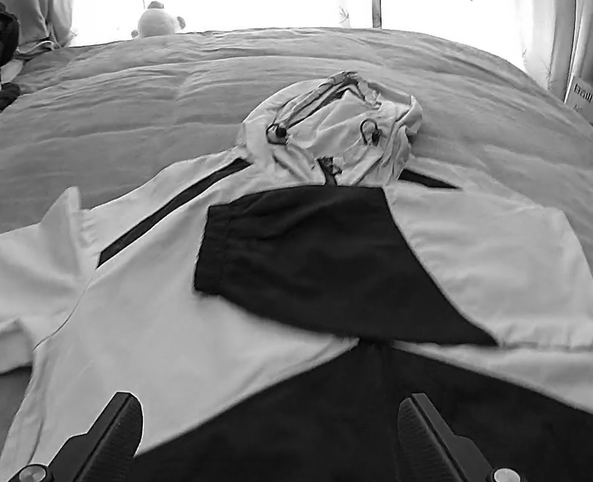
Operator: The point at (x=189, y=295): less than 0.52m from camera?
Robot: yes
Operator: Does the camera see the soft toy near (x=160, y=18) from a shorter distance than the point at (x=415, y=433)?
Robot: no
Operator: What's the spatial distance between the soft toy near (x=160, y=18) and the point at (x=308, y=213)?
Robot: roughly 1.11m
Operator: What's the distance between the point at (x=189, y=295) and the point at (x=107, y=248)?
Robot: roughly 0.11m
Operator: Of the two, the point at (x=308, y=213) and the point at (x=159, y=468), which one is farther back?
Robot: the point at (x=308, y=213)
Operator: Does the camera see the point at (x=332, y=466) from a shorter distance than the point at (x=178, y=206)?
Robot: yes
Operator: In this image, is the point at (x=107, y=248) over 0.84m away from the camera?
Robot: no
